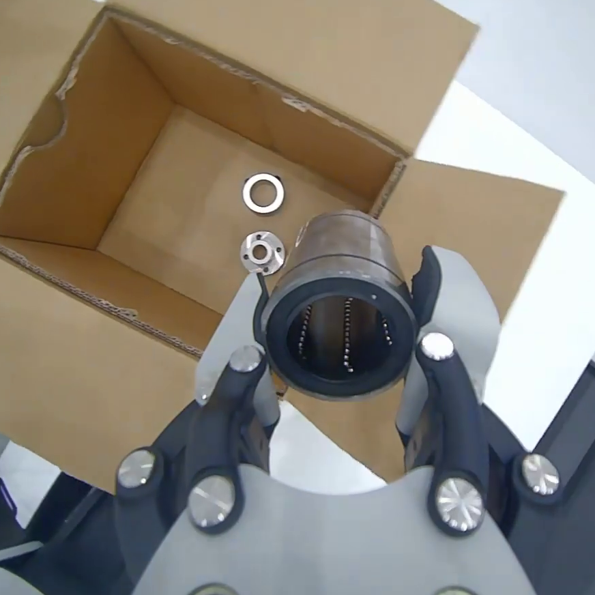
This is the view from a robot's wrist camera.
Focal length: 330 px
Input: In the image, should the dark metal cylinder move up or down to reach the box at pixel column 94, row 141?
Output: Up
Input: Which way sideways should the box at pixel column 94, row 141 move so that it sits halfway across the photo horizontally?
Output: Right
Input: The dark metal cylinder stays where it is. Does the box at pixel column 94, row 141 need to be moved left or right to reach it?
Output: Right
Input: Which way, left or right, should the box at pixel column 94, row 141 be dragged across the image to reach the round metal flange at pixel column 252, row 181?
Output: Right
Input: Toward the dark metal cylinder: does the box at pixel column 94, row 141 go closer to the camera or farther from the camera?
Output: Closer
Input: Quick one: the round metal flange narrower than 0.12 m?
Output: Yes
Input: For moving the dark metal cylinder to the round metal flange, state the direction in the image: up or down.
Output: Up
